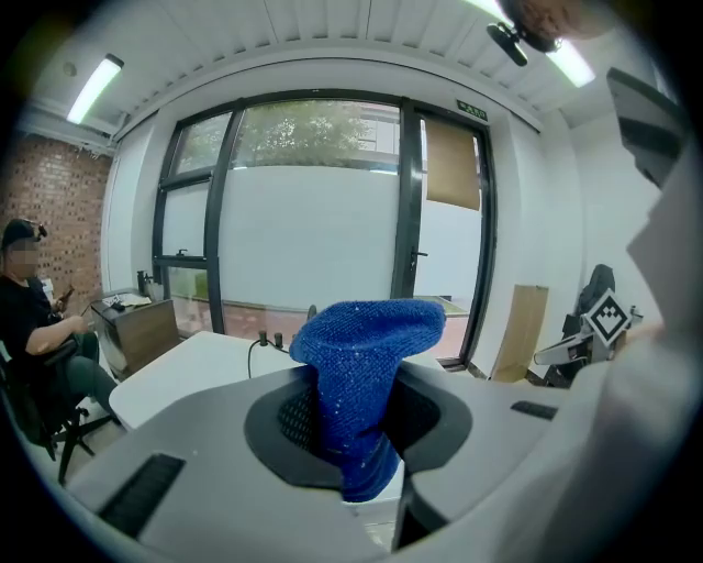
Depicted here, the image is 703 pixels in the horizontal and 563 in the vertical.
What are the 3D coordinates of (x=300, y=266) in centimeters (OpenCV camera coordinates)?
(-40.9, -11.7, 126.1)

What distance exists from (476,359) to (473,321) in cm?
39.9

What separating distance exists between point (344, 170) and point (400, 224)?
60.6 cm

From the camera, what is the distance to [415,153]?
110.4 cm

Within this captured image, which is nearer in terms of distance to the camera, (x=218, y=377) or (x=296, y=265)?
(x=218, y=377)

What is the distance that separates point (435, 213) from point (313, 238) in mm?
1001

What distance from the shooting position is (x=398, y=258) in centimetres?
124.9

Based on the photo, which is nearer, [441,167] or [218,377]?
[218,377]

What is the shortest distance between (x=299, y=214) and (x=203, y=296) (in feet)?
4.028

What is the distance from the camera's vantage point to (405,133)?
1.067m

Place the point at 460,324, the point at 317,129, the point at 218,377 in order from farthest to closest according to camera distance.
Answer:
the point at 460,324
the point at 317,129
the point at 218,377

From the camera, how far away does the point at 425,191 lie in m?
1.182

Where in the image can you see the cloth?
[363, 373]

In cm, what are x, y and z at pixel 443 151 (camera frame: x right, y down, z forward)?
(78.7, -113.7, 111.6)

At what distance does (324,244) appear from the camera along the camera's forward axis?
4.069 ft

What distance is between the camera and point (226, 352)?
762 mm

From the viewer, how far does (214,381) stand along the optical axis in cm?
70.8

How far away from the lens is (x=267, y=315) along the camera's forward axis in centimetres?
132.1
